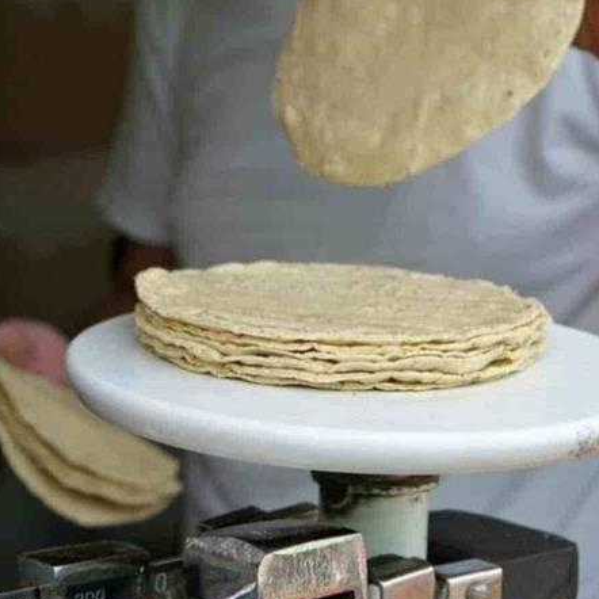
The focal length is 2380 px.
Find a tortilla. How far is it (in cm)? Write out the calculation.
Pixel: (338, 327)
Edge pixels: (134, 315), (545, 335)
Size in the image = √((545 - 134)² + (335 - 315)²) = 411 px
Physical size ≈ 15.5 cm
Depth = focal length × physical size / size in the image = 2380 × 15.5 / 411 = 89.8 cm
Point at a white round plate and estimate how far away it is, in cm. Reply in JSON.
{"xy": [377, 422], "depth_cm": 82.7}
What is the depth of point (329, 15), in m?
1.06
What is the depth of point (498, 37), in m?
1.01
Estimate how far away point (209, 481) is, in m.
1.32
